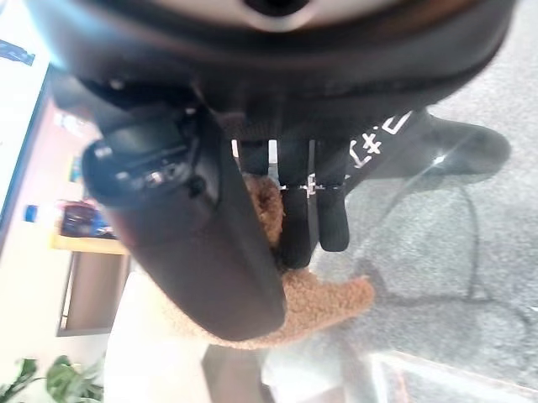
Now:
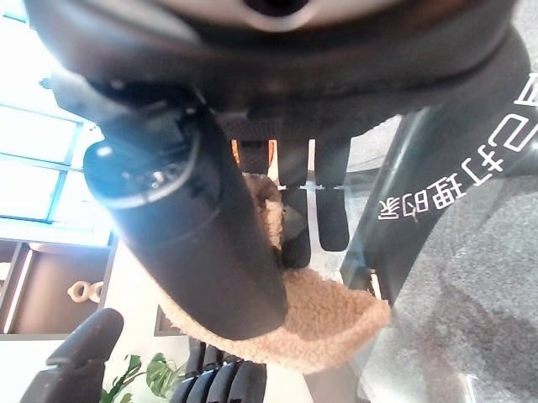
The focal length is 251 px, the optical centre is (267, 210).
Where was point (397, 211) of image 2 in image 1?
hidden
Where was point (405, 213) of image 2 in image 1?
hidden
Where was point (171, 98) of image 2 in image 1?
on the gripper
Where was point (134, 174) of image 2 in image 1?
moved
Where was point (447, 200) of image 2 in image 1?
hidden
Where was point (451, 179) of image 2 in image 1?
hidden
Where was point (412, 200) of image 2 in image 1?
hidden
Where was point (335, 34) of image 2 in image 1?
on the gripper
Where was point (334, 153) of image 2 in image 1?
on the gripper
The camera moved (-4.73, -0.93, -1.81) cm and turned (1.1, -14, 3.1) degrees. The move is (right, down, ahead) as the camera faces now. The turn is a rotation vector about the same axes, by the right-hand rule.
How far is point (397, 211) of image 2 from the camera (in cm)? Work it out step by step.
In image 1: hidden, so can't triangulate
Depth ≈ 26.3 cm
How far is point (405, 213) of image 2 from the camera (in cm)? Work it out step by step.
In image 1: hidden, so can't triangulate
Depth ≈ 25.7 cm
